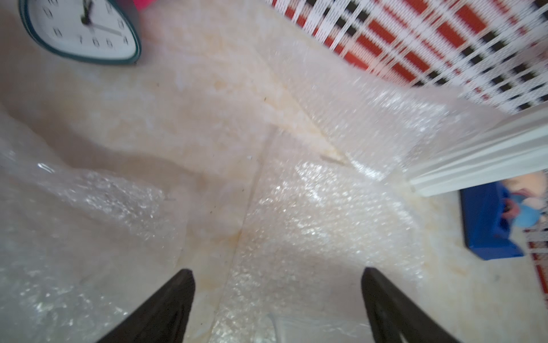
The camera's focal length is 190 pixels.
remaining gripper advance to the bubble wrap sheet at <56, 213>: 0.039m
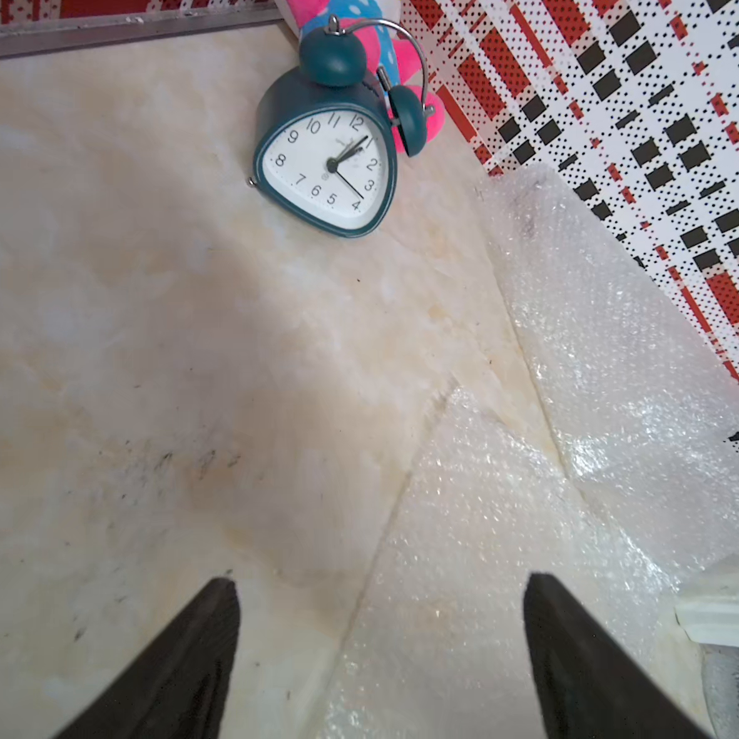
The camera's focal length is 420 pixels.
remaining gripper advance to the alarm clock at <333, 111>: 0.190m
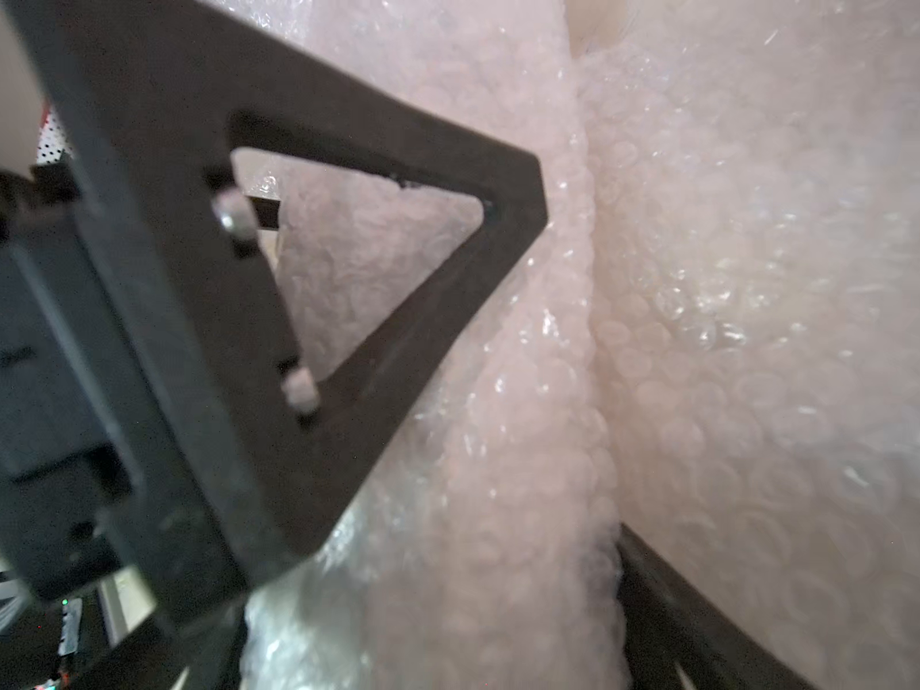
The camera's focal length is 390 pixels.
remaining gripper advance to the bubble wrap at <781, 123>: 0.060m
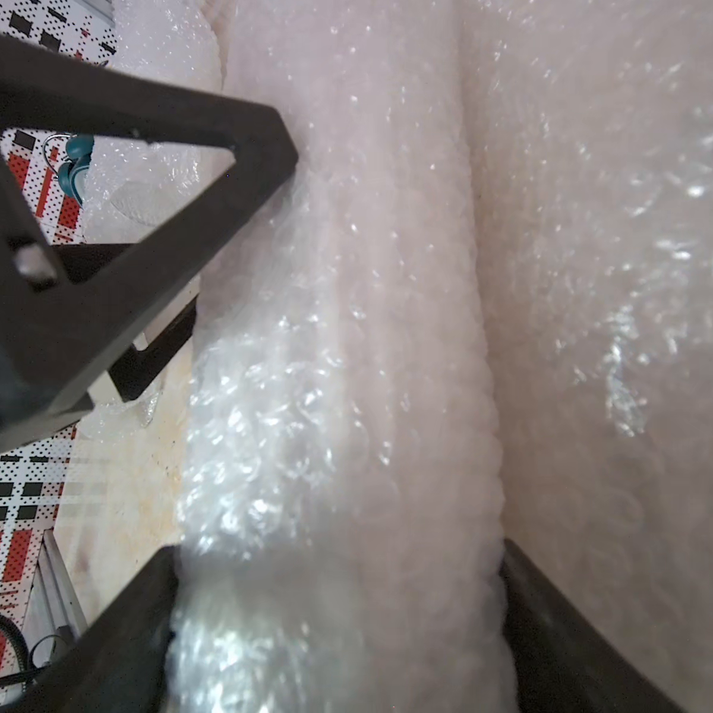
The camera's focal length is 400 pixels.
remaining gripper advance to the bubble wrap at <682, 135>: 0.057m
